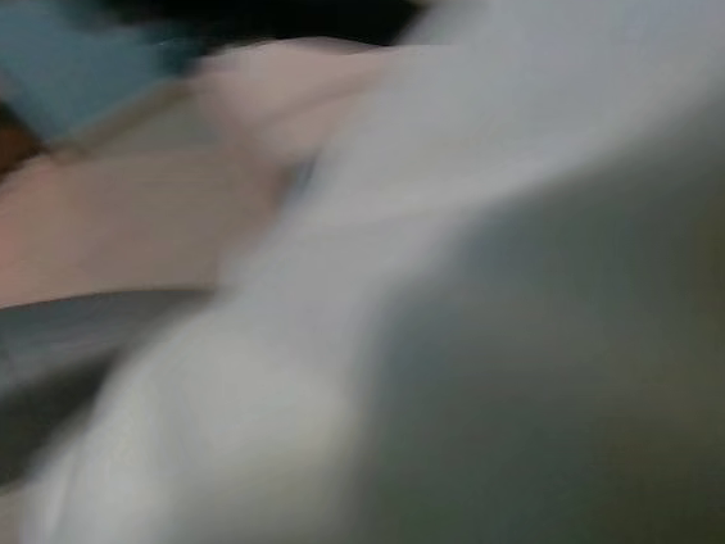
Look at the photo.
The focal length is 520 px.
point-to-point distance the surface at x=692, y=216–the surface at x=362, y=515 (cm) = 7
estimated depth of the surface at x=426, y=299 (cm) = 9
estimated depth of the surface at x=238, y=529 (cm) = 9
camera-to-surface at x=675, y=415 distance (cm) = 9
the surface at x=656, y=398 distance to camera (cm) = 9
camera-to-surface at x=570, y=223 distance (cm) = 9
